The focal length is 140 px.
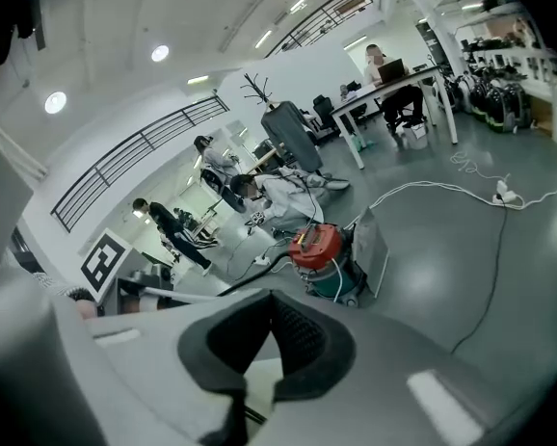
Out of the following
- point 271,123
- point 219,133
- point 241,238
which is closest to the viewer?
point 271,123

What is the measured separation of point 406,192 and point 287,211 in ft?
3.246

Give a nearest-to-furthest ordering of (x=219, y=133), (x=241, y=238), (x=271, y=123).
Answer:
(x=271, y=123) → (x=241, y=238) → (x=219, y=133)

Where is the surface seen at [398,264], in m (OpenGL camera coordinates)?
(0.676, -0.236, -0.679)

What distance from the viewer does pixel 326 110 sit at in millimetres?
2899

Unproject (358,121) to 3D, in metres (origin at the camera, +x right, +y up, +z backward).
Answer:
(1.885, 2.318, -2.711)

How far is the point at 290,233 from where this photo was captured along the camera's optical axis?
1555 millimetres

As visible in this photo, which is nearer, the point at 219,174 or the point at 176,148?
the point at 219,174

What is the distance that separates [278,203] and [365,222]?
2.473ft

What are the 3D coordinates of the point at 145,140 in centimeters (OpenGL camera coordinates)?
(-333.1, 206.6, -250.7)

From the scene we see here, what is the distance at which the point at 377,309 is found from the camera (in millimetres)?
602

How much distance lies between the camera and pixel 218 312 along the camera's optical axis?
68 millimetres

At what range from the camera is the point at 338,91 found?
2.547 m

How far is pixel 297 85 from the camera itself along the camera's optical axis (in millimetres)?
2799

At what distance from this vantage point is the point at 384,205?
39.61 inches

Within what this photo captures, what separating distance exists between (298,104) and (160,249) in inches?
267.10

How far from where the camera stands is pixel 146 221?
14.656 feet

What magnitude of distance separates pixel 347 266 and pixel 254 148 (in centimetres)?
447.5

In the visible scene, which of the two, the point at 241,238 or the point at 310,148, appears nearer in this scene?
the point at 310,148

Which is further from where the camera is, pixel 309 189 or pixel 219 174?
pixel 219 174

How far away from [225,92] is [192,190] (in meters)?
3.762

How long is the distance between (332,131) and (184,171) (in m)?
4.915

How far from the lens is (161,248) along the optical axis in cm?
468.0
